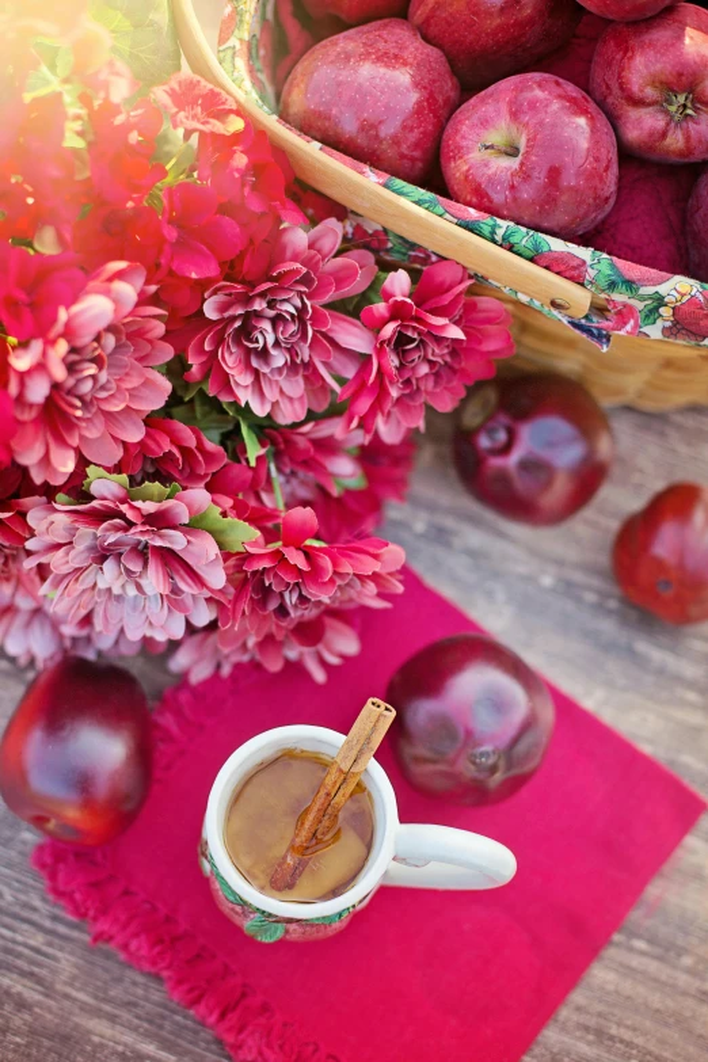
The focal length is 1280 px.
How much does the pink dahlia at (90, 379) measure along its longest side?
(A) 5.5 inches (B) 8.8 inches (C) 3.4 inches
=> (C) 3.4 inches
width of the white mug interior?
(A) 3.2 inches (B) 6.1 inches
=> (A) 3.2 inches
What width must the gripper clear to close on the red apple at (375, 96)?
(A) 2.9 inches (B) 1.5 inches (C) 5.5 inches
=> (A) 2.9 inches
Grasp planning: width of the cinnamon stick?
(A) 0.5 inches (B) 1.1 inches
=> (A) 0.5 inches
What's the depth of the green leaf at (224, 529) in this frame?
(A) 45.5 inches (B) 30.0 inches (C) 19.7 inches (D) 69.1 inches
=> (C) 19.7 inches
